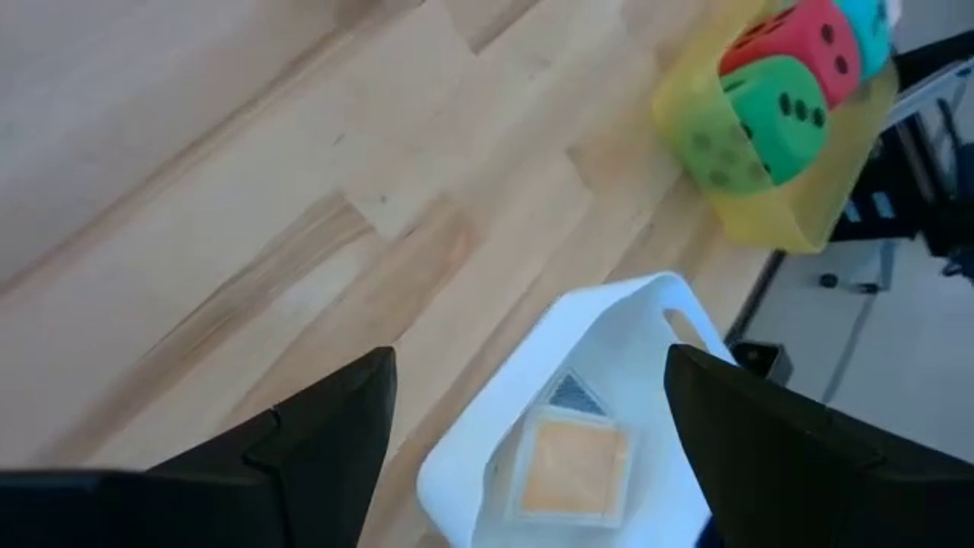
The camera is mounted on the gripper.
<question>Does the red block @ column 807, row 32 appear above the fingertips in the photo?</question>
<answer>yes</answer>
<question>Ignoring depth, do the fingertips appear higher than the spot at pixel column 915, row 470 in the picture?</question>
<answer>yes</answer>
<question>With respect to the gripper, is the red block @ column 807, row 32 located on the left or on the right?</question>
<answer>right</answer>
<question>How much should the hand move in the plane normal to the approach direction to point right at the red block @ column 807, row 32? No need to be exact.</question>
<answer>right 23 centimeters / up 11 centimeters</answer>
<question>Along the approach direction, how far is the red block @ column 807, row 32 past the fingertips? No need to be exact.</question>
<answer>33 centimeters</answer>
